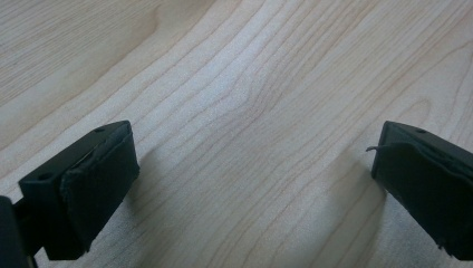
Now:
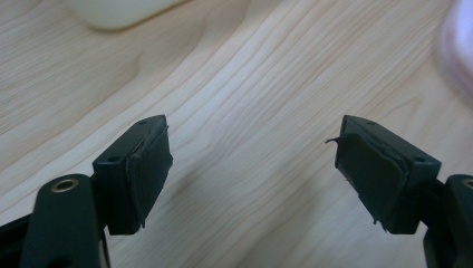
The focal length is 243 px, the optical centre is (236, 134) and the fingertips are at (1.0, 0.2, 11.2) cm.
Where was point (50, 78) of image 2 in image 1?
[60, 36]
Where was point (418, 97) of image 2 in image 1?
out of view
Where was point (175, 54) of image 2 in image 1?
[197, 4]
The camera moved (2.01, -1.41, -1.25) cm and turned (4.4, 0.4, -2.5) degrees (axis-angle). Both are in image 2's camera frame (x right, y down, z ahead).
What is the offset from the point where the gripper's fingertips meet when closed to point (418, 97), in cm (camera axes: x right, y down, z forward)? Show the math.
In image 1: out of view, so can't triangulate
Depth by eye ≈ 13.9 cm
Right of the camera = (x - centre x) × depth / focal length = (418 - 236) × 13.9 / 243 = 10.4 cm
Down from the camera = (y - centre y) × depth / focal length = (97 - 134) × 13.9 / 243 = -2.1 cm
Offset = (right, down, depth) - fingertips = (10.4, -2.1, 13.9) - (1.0, 0.2, 11.2) = (9.4, -2.3, 2.7) cm
Between the fingers? no
